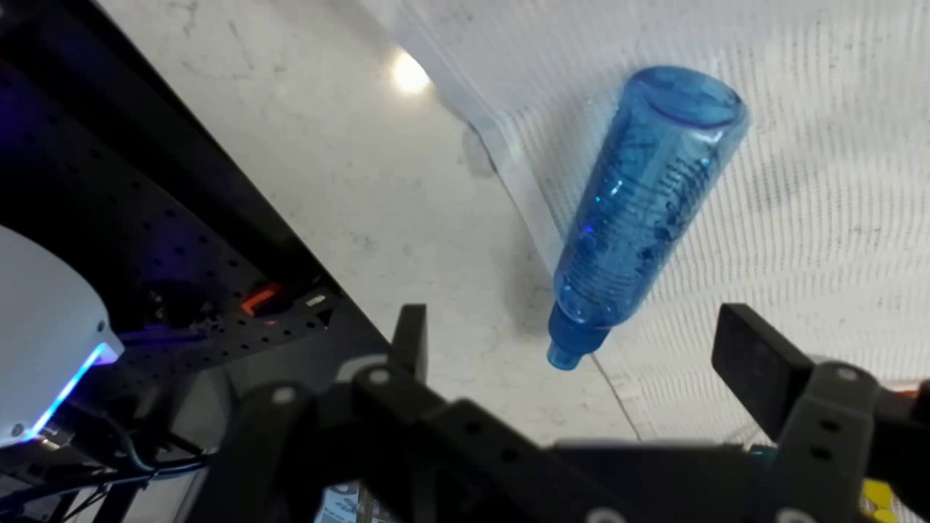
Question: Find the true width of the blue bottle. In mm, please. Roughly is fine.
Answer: approximately 31 mm

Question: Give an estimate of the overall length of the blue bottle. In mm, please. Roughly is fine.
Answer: approximately 95 mm

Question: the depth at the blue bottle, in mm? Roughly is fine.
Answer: approximately 136 mm

